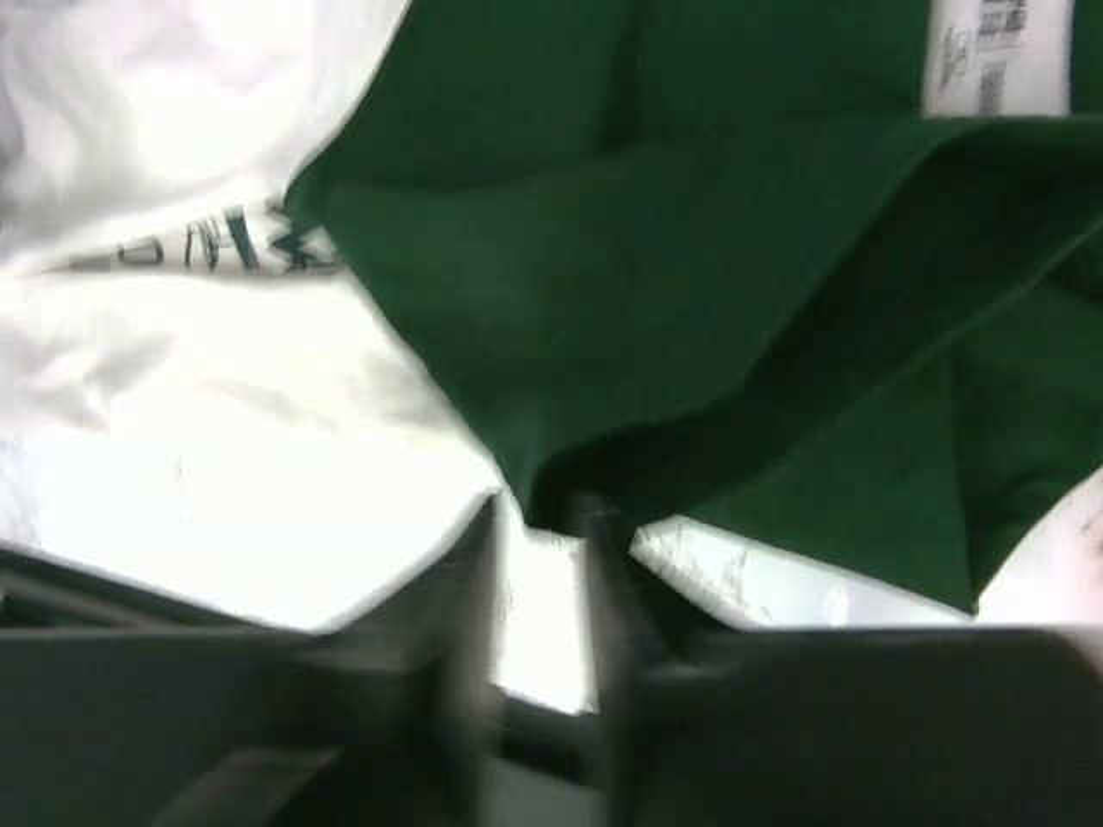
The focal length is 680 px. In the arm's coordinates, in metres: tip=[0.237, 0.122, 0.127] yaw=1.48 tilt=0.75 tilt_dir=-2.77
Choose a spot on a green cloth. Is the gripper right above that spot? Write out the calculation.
Green cloth: pixel (676, 240)
Going straight down, the gripper lands at: (592, 467)
Gap right in the picture ~ 0.009 m
Gap up in the picture ~ 0.061 m
Picture right, in the arm's axes = (cos(yaw), sin(yaw)) = (cos(1.48), sin(1.48)) = (0.091, 0.996)
Picture up, in the arm's axes = (-sin(yaw), cos(yaw)) = (-0.996, 0.091)
Move = gap right * picture right + gap up * picture up = 0.009 * (0.091, 0.996) + 0.061 * (-0.996, 0.091) = (-0.060, 0.015) m
New position = tip + move = (0.237, 0.122) + (-0.060, 0.015) = (0.177, 0.137) m
Distance to move = sqrt((-0.060)**2 + 0.015**2) = 0.062 m
Lined up (within 0.02 m)? 0.062 >= 0.02, so no
